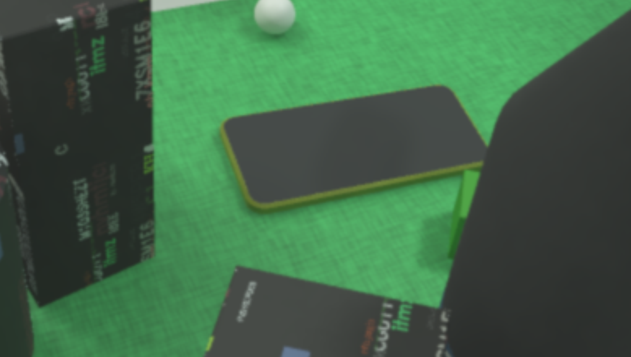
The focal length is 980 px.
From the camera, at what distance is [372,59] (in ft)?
2.147

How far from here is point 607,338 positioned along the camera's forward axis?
25.9 cm

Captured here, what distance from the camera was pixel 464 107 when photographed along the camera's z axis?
0.630 metres

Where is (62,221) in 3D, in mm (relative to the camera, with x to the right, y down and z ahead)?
(-114, 19, 466)

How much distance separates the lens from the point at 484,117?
62.5 centimetres

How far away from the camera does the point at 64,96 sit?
41.5 centimetres

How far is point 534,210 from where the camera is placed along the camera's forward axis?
0.825 feet

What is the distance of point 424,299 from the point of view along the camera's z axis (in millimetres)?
523

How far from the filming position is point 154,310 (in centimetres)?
50.5

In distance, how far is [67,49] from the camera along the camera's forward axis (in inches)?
15.69
